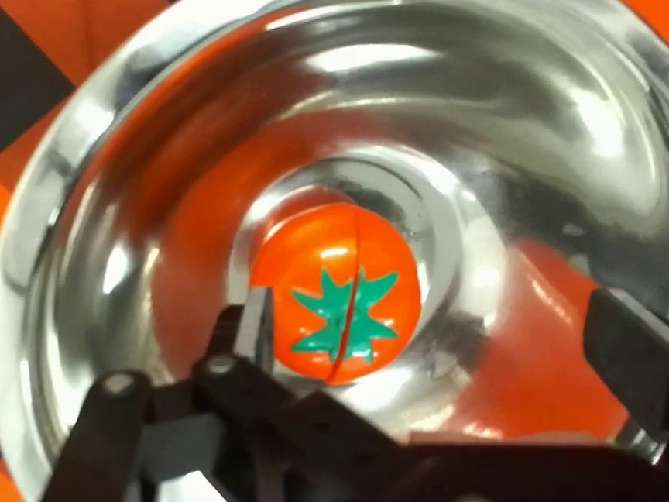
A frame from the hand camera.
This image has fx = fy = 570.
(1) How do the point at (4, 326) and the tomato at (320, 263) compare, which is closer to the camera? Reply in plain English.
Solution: Of the point at (4, 326) and the tomato at (320, 263), the lower depth value goes to the point at (4, 326).
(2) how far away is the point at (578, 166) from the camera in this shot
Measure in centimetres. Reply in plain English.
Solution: From the viewpoint of this photo, the point at (578, 166) is 17.7 cm away.
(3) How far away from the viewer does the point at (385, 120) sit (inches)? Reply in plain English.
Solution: From the viewpoint of this photo, the point at (385, 120) is 7.0 in away.
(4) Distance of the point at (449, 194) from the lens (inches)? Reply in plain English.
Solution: From the viewpoint of this photo, the point at (449, 194) is 7.9 in away.
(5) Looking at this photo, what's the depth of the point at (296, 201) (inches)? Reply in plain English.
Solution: The estimated depth of the point at (296, 201) from the camera is 7.6 in.
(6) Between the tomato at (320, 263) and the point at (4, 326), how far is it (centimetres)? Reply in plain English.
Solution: The 3D distance between the point at (4, 326) and the tomato at (320, 263) comes to 8.5 cm.
